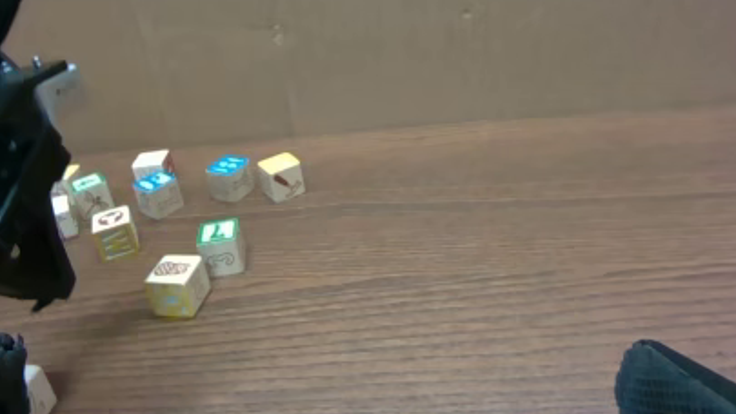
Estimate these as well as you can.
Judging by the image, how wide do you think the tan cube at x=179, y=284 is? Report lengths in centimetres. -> 4
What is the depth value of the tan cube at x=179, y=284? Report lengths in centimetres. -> 39
